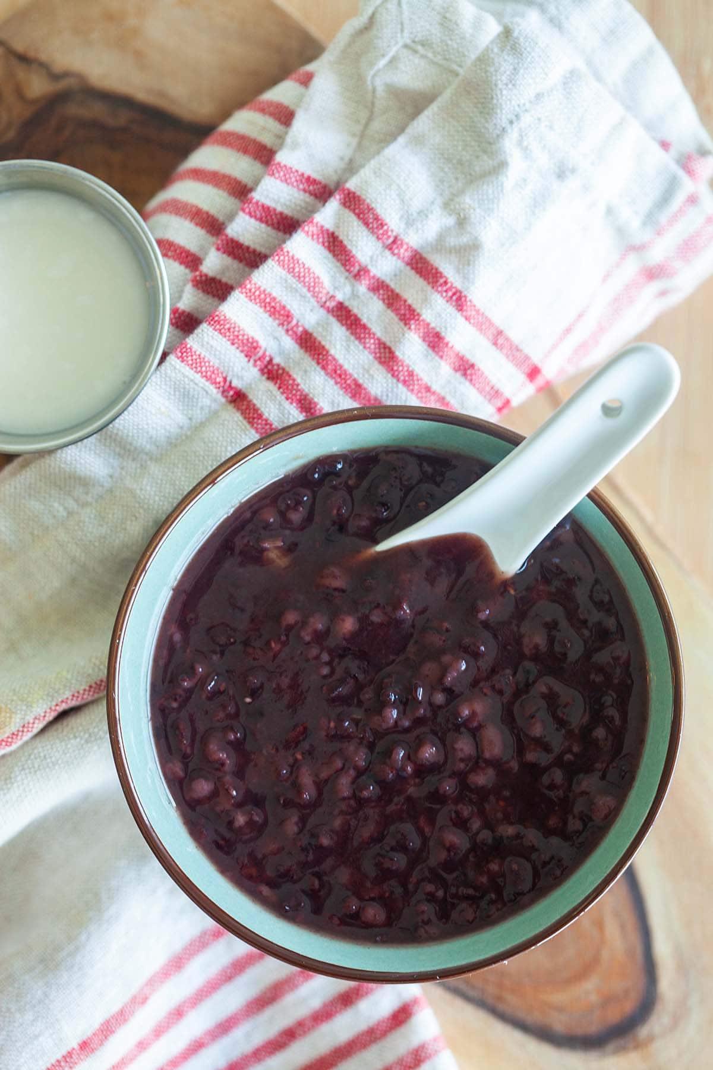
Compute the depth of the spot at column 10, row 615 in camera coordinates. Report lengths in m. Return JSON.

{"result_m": 0.415}

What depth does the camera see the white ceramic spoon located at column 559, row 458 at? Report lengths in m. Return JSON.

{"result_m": 0.360}

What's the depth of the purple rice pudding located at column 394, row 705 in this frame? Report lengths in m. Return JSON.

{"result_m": 0.356}

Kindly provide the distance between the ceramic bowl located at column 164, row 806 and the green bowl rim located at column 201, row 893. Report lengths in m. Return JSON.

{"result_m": 0.024}

